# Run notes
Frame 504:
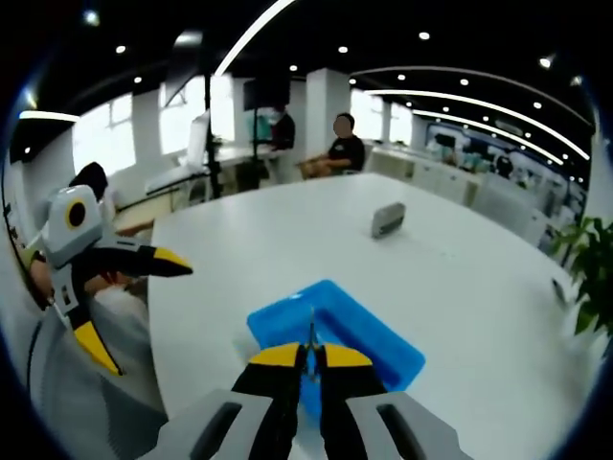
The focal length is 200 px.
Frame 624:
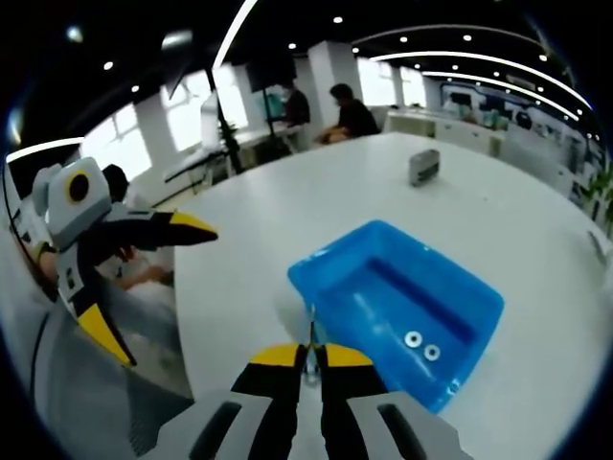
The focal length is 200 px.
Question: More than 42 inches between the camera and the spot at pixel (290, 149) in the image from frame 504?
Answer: yes

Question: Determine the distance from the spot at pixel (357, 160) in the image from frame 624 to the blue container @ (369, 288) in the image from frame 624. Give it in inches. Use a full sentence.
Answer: Measured point to point, the spot at pixel (357, 160) in the image from frame 624 and the blue container @ (369, 288) in the image from frame 624 are 19.1 inches apart.

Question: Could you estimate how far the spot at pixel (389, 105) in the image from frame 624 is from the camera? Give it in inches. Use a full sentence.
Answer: The spot at pixel (389, 105) in the image from frame 624 is at a depth of 154.3 inches.

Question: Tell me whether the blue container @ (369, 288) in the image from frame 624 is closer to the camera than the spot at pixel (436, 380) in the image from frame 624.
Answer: no

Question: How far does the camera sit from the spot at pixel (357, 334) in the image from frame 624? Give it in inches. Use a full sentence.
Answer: In camera coordinates, the spot at pixel (357, 334) in the image from frame 624 has a depth of 6.8 inches.

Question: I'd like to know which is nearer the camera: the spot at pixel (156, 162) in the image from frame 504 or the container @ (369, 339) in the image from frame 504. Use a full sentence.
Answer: Of the container @ (369, 339) in the image from frame 504 and the spot at pixel (156, 162) in the image from frame 504, the one nearer the lens is the container @ (369, 339) in the image from frame 504.

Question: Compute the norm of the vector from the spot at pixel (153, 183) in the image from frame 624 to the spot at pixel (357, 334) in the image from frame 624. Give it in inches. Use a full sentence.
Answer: Going straight from the spot at pixel (153, 183) in the image from frame 624 to the spot at pixel (357, 334) in the image from frame 624 covers 170.7 inches.

